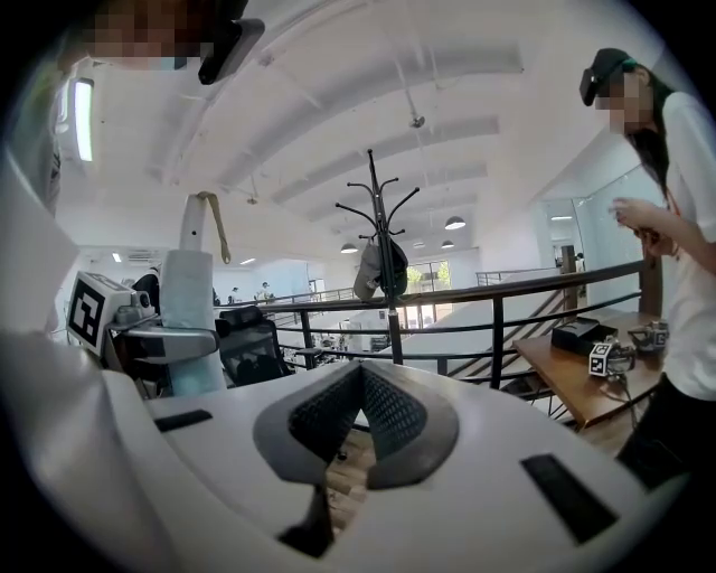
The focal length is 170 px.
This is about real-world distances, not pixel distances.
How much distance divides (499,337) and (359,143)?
3.649 meters

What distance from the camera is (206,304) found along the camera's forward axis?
0.150m

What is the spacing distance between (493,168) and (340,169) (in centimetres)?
381.3

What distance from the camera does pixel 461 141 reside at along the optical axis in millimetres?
2558

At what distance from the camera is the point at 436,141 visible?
2.649 metres

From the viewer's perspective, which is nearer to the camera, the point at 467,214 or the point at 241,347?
the point at 241,347

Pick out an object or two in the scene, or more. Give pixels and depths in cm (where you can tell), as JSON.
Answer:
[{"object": "black coat stand", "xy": [385, 242], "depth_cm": 77.7}, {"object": "black railing", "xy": [492, 297], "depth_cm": 84.9}, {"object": "umbrella", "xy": [187, 284]}, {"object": "wooden desk", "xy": [581, 376]}]

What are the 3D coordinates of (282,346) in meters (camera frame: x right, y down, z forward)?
(-0.795, 0.651, 1.571)

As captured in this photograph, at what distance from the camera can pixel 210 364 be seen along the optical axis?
138mm

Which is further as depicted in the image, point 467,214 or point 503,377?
point 467,214

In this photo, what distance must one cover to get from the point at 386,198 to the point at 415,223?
1.601m

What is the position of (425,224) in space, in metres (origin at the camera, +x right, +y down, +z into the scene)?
(2.301, -2.057, 5.620)

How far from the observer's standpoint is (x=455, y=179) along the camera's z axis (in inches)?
147.70

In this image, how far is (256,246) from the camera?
15.223 ft

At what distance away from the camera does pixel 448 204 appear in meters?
4.784

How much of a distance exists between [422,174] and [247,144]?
3802mm

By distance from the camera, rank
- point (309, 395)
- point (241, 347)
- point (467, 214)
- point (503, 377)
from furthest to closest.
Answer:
point (467, 214) → point (241, 347) → point (503, 377) → point (309, 395)

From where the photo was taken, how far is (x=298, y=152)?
2652 mm
